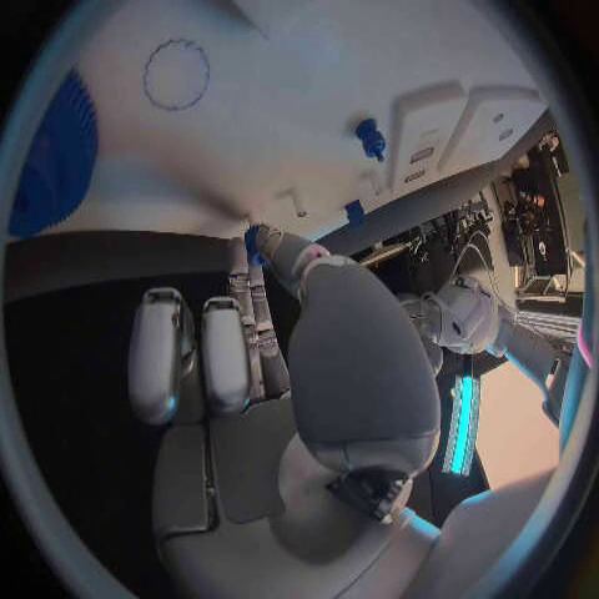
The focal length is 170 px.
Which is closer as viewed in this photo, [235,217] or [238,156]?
[238,156]

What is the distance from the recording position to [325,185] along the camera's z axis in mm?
133

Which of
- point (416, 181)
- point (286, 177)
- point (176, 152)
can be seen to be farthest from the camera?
point (416, 181)

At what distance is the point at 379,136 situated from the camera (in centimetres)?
7.6

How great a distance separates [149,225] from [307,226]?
17.4cm

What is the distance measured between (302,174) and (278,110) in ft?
0.173

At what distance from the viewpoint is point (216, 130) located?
0.185 ft

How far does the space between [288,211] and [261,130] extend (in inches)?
3.55

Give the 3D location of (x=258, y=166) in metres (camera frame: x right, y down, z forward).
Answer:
(-0.022, -0.065, 0.089)

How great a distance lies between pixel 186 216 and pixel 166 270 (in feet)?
0.326

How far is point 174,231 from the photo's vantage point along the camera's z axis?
0.106m

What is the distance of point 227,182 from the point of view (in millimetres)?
91

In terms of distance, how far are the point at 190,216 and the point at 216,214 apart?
2.0 cm

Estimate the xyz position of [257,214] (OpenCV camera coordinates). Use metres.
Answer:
(-0.033, -0.060, 0.140)

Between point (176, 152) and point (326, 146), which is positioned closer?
point (176, 152)

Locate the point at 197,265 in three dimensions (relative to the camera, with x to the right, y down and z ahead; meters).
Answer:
(-0.125, -0.035, 0.194)

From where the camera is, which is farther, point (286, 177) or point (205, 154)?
point (286, 177)

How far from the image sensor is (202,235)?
0.132 metres

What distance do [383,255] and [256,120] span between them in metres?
1.582

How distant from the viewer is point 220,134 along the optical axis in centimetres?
5.9

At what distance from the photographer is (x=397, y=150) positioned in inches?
3.87

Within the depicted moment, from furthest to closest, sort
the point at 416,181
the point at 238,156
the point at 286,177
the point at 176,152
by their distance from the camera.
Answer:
1. the point at 416,181
2. the point at 286,177
3. the point at 238,156
4. the point at 176,152

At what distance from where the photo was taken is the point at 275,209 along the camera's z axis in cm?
14.2
